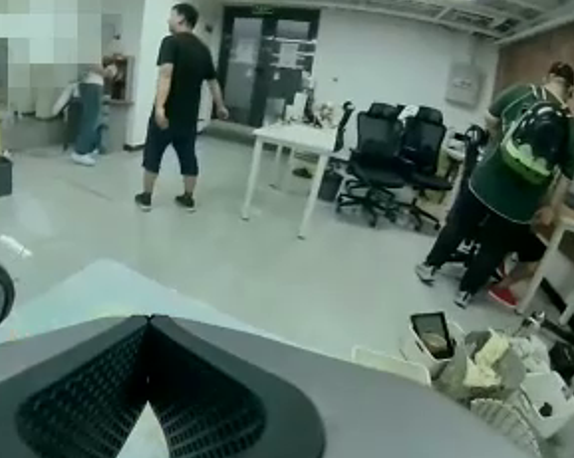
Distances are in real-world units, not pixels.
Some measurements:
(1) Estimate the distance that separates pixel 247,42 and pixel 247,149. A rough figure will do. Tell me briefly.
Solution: Roughly 2.1 m.
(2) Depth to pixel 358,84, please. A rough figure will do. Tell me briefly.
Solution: 5.0 m from the camera.
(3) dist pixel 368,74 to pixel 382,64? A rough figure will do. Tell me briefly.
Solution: Close to 0.3 m.
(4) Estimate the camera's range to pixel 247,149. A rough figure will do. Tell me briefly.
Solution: Approximately 5.0 m.
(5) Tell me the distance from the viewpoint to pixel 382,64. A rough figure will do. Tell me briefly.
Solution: Its depth is about 4.8 m.
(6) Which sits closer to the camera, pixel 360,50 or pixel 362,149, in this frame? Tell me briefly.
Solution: Pixel 362,149.
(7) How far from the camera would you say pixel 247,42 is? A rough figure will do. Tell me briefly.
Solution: Somewhere near 4.9 m.
